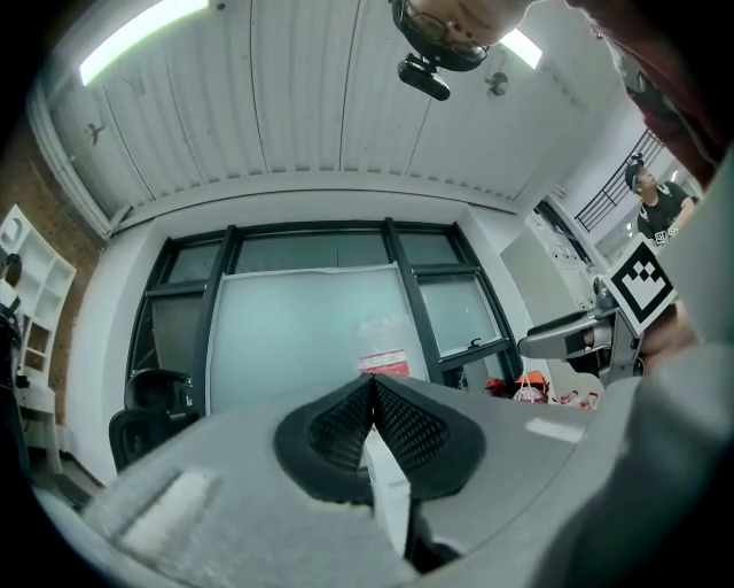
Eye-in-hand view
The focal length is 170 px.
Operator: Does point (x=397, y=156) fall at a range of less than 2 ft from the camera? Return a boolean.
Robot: False
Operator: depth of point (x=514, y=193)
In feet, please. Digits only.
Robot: 6.3
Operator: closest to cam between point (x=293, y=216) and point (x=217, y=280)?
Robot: point (x=217, y=280)
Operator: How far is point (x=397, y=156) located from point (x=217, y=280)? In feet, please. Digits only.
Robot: 6.6
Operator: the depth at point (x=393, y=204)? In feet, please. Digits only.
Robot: 5.5
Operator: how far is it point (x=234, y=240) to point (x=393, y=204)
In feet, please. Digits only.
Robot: 5.5
